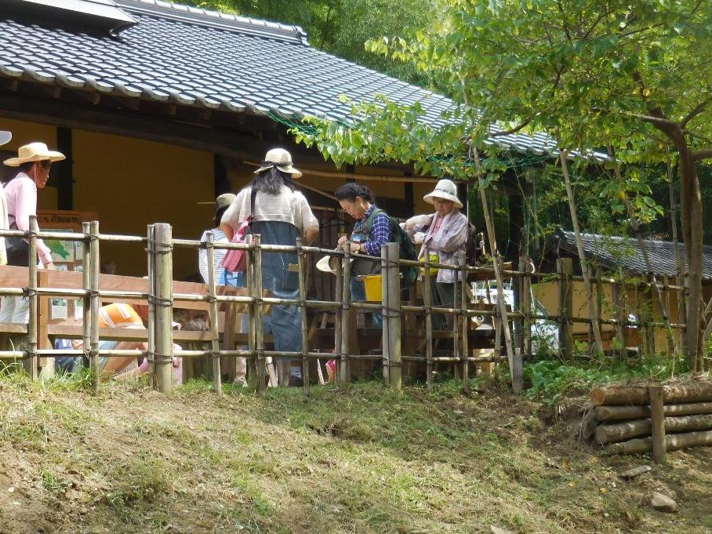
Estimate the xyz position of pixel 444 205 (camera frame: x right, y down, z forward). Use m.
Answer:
(0.82, -0.58, 8.81)

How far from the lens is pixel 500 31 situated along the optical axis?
749 cm

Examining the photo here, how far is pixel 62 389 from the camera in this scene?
5.94m

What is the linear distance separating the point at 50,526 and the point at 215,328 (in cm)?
231

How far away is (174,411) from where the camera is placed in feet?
20.1

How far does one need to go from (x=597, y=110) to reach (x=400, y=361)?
265cm

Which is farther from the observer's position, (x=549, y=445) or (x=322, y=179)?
(x=322, y=179)

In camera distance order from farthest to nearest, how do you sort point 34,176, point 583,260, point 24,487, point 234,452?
point 583,260
point 34,176
point 234,452
point 24,487

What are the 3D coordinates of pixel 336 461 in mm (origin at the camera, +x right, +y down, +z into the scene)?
(-129, 1258, 6112)

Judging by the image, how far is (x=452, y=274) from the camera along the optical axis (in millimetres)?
8486

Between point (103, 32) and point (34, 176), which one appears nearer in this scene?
point (34, 176)

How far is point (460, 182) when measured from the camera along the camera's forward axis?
12.4 meters

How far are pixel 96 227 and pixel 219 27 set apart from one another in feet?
30.6

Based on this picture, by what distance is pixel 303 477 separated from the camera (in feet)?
19.0

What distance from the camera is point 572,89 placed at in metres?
7.72

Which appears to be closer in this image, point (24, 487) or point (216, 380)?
point (24, 487)

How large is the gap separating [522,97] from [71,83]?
3987mm

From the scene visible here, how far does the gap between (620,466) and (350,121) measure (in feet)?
14.8

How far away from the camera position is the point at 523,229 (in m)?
10.8

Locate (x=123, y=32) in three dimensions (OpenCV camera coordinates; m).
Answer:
(-3.03, -3.06, 12.30)

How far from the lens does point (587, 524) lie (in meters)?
6.27

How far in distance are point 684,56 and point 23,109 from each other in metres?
6.00

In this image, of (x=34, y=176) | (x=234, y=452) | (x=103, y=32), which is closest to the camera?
(x=234, y=452)
